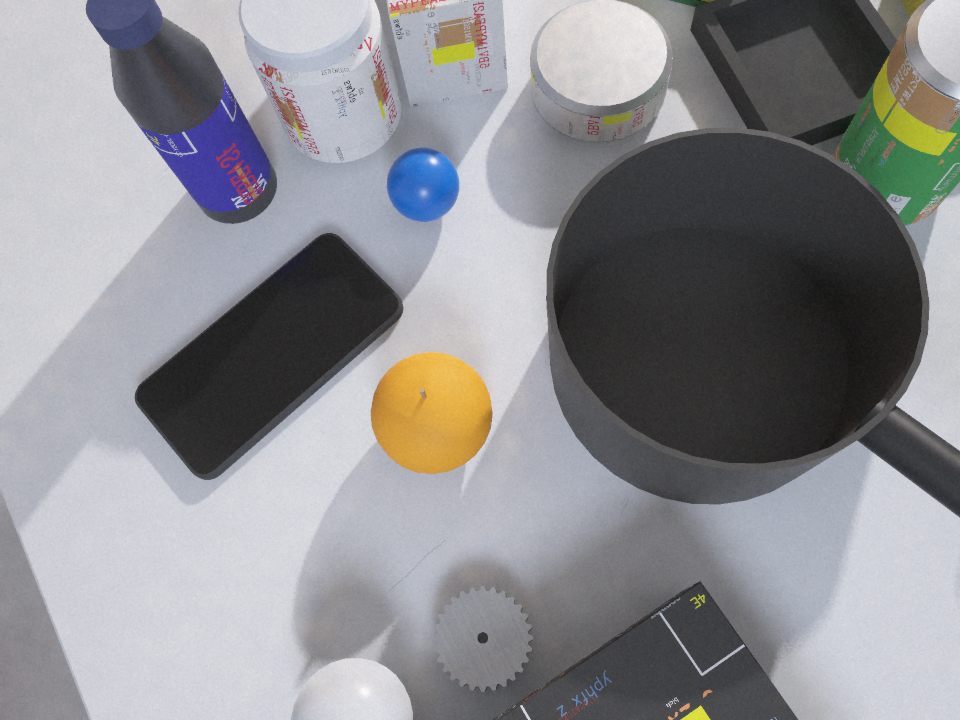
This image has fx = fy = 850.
Prompt: How far is the gear @ (467, 644) from me, looking through this camera?
Response: 41.9 cm.

Prompt: Let me know the depth of the ball @ (423, 184).
Response: Approximately 48.0 cm.

Prompt: Is it the phone @ (267, 355) or the surface at (879, 230) that's farther from the camera?
Response: It would be the phone @ (267, 355).

Prompt: Please report the distance between the lens and the can @ (600, 70).
Response: Looks like 50.3 cm.

Prompt: how far the gear @ (467, 644) from the can @ (600, 70)
Response: Roughly 33.1 cm.

Prompt: From the camera's point of view, is the surface at (743, 645) more than 60 cm away? Reply YES or NO.
Response: NO

